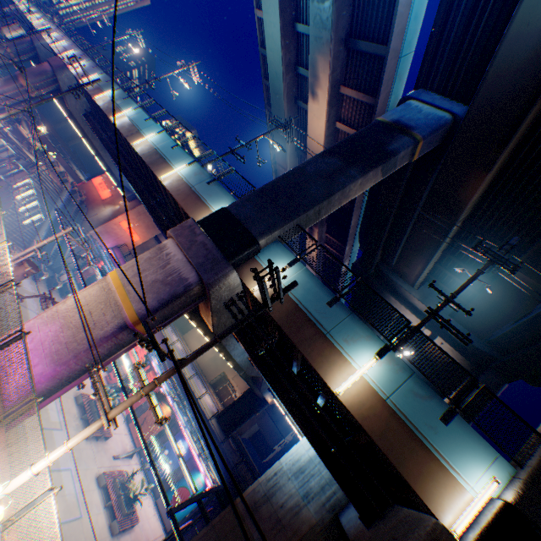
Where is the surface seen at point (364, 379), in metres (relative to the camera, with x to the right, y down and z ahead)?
(3.18, 3.69, 9.12)

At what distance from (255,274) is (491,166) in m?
16.2

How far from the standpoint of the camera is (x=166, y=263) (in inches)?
467

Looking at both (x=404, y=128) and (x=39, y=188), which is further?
(x=39, y=188)

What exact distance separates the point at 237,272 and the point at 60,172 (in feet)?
155

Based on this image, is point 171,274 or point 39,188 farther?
point 39,188

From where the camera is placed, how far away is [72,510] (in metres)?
16.7

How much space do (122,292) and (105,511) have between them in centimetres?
1843

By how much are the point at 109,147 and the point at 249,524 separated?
31.1 metres

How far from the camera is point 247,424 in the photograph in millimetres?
45375

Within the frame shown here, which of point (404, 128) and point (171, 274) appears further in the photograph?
point (404, 128)

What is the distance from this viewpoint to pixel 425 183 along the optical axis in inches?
722

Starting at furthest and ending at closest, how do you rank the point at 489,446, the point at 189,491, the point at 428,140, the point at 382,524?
the point at 189,491 → the point at 428,140 → the point at 382,524 → the point at 489,446

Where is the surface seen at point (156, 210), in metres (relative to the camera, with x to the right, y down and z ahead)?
(-8.46, -4.43, 20.12)

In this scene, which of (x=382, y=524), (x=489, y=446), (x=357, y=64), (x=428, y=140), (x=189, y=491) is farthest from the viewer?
(x=189, y=491)

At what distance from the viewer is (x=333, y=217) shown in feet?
103

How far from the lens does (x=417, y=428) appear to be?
324 inches

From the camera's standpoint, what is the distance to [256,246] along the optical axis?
1211 centimetres

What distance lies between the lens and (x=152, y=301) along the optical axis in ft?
35.7

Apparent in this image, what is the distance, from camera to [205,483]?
81.3 ft

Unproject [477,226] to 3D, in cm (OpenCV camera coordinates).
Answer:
(1461, -308, 1912)

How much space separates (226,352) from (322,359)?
454 inches

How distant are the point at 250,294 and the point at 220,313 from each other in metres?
1.68
